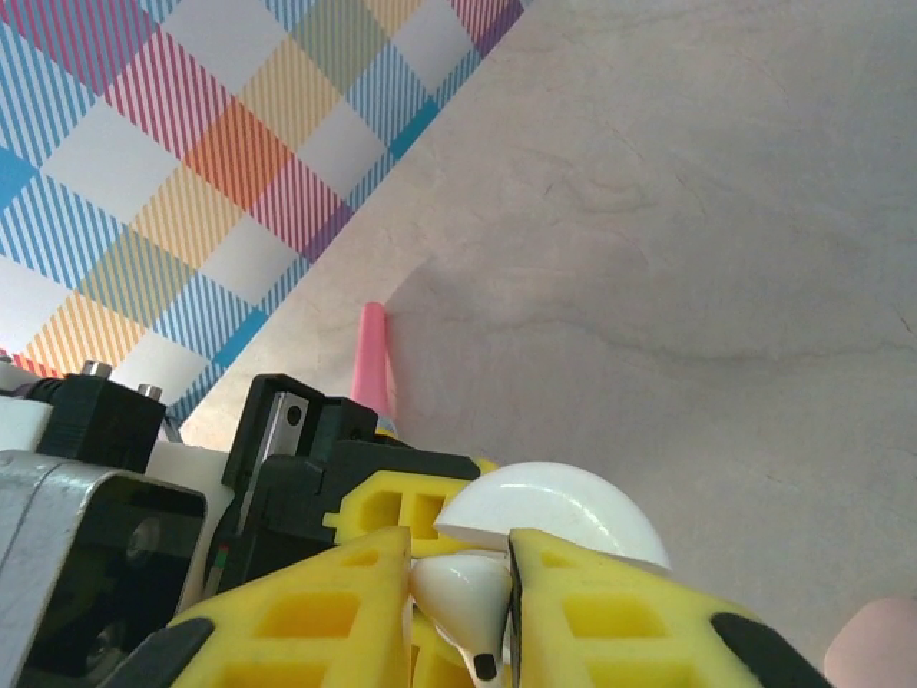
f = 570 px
| the glossy white earbud at pixel x=460, y=591 fingertip range | 0.01 m |
